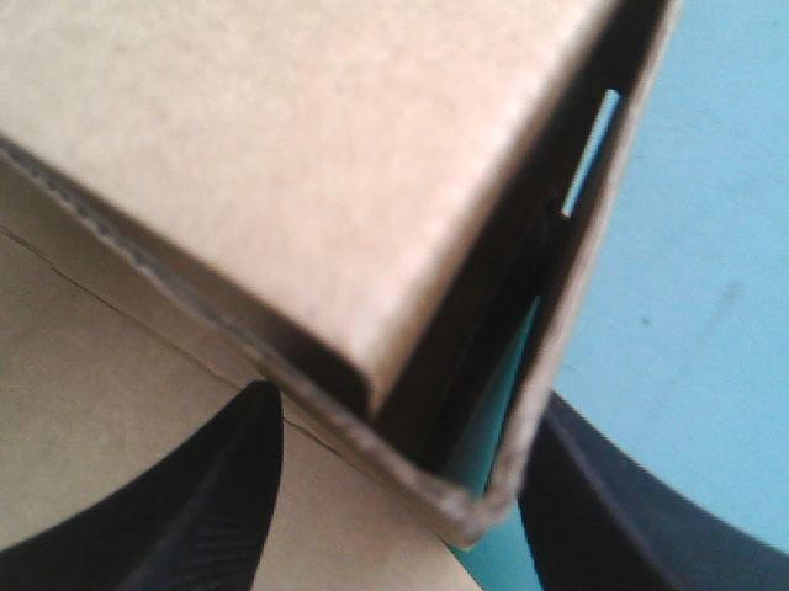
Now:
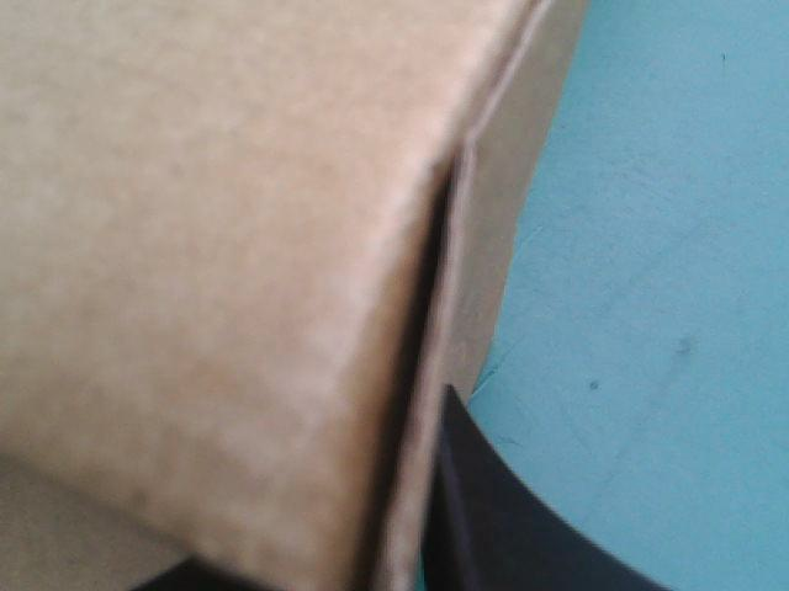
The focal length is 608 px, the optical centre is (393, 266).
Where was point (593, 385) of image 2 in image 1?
[644, 321]
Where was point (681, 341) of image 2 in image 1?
[726, 285]
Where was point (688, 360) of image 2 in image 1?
[732, 301]
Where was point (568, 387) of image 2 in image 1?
[622, 322]
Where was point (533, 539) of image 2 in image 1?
on the gripper
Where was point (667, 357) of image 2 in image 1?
[713, 298]
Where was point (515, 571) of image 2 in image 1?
on the gripper
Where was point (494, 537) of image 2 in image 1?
on the gripper
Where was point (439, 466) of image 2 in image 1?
on the gripper
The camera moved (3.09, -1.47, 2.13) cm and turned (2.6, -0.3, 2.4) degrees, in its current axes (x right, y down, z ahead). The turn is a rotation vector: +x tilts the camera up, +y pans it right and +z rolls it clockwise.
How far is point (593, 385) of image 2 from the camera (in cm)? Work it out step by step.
Same point in image 1: (644, 321)
Lens distortion: small
Without the rotation = (644, 321) rotated by (-2.6, 0.3, -2.4) degrees = (652, 338)
Shift in x = 652 - 593 = 59 px
Pixels from centre = 652 - 393 = 259 px
Depth = (focal length * move right - pixels from centre * move ahead) / shift = (608 * 3.09 - 259 * 2.13) / 59 = (1878.72 - 551.67) / 59 = 1327.05 / 59 = 22.5 cm
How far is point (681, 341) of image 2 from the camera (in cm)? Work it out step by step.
Same point in image 1: (726, 285)
Lens distortion: small
Without the rotation = (726, 285) rotated by (-2.6, 0.3, -2.4) degrees = (732, 299)
Shift in x = 732 - 681 = 51 px
Pixels from centre = 732 - 393 = 339 px
Depth = (focal length * move right - pixels from centre * move ahead) / shift = (608 * 3.09 - 339 * 2.13) / 51 = (1878.72 - 722.07) / 51 = 1156.65 / 51 = 22.7 cm
